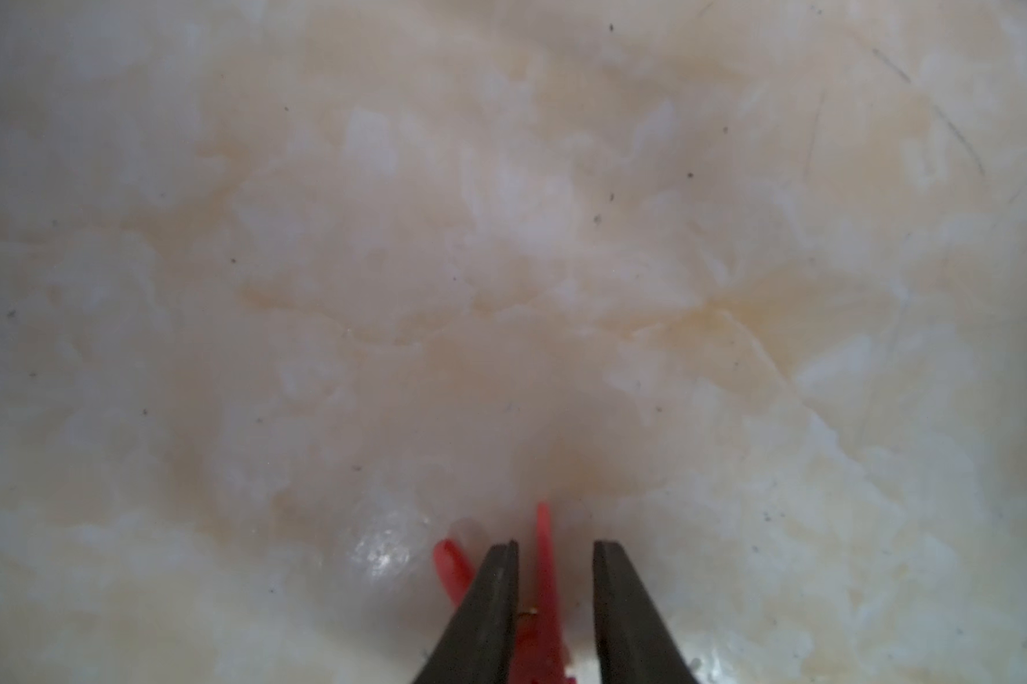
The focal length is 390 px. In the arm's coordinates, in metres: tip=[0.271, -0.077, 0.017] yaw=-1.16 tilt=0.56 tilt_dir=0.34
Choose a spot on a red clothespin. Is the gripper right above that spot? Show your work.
Red clothespin: at (536, 674)
Going straight down, the gripper lands at: (551, 544)
Offset right in the image: about -0.004 m
Offset up in the image: about -0.032 m
Image right, in the arm's axes = (cos(yaw), sin(yaw)) = (cos(-1.16), sin(-1.16)) = (0.399, -0.917)
Image up, in the arm's axes = (-sin(yaw), cos(yaw)) = (0.917, 0.399)
Move = offset right * image right + offset up * image up = -0.004 * (0.399, -0.917) + (-0.032) * (0.917, 0.399) = (-0.031, -0.009) m
Target = tip + move = (0.271, -0.077) + (-0.031, -0.009) = (0.240, -0.086) m
Distance to move = sqrt((-0.031)^2 + (-0.009)^2) = 0.032 m
Lined up (within 0.02 m)? 0.032 >= 0.02, so no
